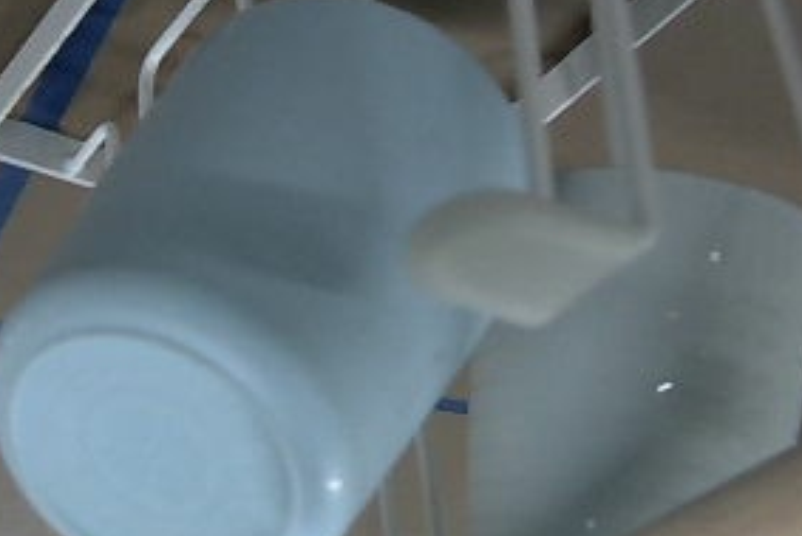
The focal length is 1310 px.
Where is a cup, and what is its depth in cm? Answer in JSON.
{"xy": [225, 358], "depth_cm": 17.5}
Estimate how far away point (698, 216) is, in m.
0.24
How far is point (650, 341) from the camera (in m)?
0.24
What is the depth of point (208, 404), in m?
0.18
